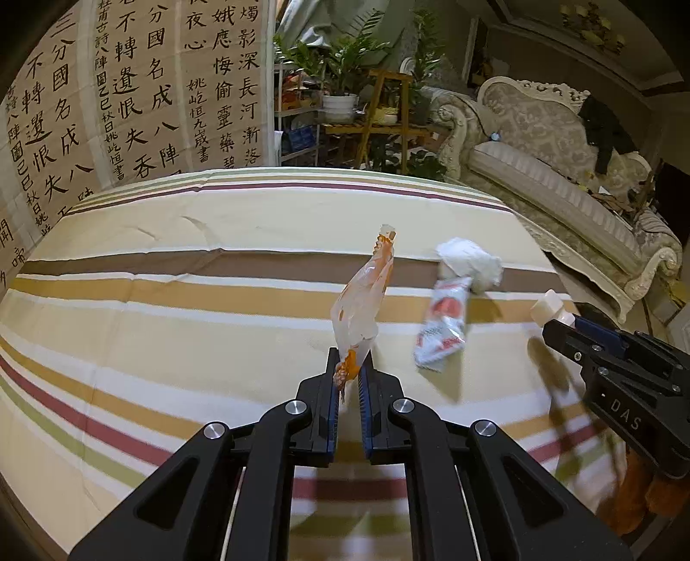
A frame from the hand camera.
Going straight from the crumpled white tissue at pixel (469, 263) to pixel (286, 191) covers 20.9 centimeters.
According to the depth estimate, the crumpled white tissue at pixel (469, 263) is 17.4 centimeters from the camera.
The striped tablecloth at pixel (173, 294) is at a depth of 16.8 centimeters.
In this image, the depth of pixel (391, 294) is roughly 18.8 centimeters.
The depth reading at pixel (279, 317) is 16.6 centimeters.
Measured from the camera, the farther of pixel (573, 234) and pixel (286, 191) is pixel (573, 234).
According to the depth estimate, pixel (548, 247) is 123.7 centimeters from the camera.
